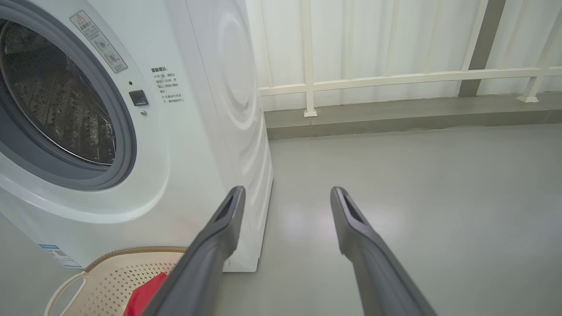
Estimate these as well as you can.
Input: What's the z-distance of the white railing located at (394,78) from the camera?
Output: 1128 millimeters.
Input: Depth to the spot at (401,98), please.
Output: 1305 millimeters.
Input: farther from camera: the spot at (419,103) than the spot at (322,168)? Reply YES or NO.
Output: YES.
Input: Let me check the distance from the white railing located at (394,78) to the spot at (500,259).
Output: 950 millimeters.
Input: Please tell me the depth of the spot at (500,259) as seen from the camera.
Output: 521 millimeters.
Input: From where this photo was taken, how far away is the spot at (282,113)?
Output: 1354 millimeters.
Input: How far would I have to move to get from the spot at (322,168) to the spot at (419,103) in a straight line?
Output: 786 millimeters.
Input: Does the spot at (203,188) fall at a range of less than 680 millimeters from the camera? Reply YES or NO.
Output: YES.
